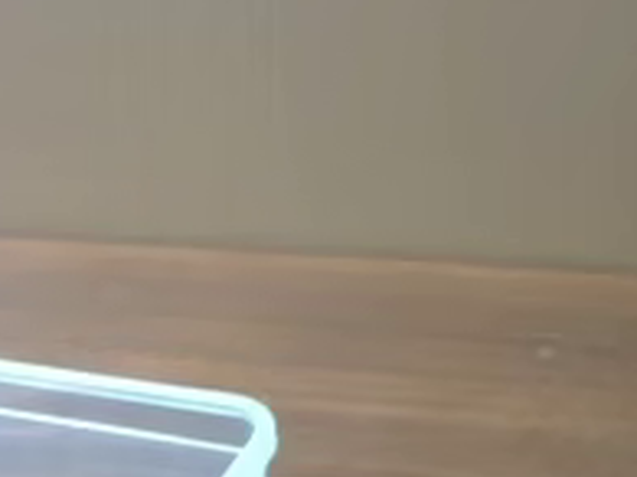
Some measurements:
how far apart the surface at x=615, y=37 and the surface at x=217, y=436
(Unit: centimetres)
35.5
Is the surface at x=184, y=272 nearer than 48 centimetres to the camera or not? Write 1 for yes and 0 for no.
0
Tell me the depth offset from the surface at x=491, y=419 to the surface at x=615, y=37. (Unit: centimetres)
9.0
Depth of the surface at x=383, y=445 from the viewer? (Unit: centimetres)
46.7
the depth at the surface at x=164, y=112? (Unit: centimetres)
66.7
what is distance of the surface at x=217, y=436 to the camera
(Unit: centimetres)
32.4
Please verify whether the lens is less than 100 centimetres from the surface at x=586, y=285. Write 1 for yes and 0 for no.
1
